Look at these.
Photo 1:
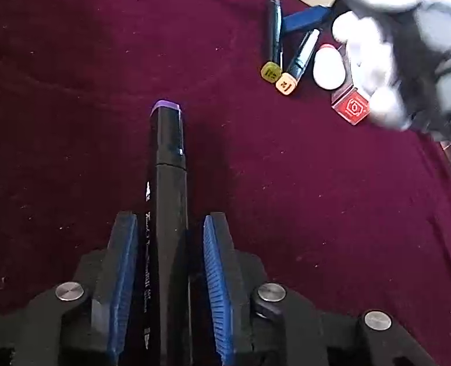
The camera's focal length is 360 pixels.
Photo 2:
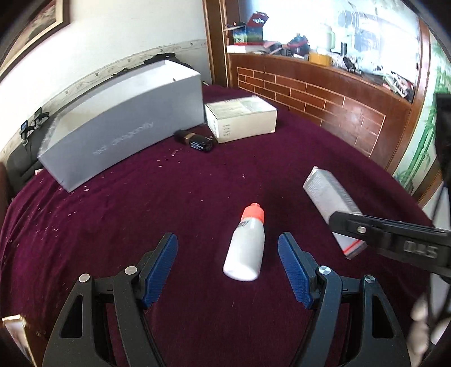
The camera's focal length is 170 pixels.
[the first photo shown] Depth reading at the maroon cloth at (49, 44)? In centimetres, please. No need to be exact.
Seen from the camera, the maroon cloth at (49, 44) lies at a depth of 15 centimeters.
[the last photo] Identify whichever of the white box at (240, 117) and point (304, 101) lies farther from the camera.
From the camera's viewpoint, the farther of the white box at (240, 117) and point (304, 101) is point (304, 101).
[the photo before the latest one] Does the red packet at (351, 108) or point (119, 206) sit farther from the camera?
Comparing the red packet at (351, 108) with point (119, 206), the object at greater depth is the red packet at (351, 108).
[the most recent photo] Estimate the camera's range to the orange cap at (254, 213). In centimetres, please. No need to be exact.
From where the picture was taken, the orange cap at (254, 213) is about 15 centimeters away.
